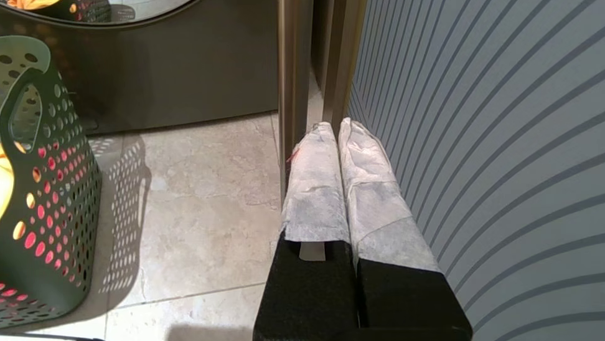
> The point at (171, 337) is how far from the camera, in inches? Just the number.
26.6
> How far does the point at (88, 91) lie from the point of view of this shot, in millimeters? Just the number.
778
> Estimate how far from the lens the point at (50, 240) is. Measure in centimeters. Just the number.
56.6
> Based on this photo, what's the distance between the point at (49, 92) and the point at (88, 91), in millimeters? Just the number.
206
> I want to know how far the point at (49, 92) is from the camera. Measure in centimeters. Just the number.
58.1
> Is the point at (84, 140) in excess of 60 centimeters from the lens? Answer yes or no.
yes
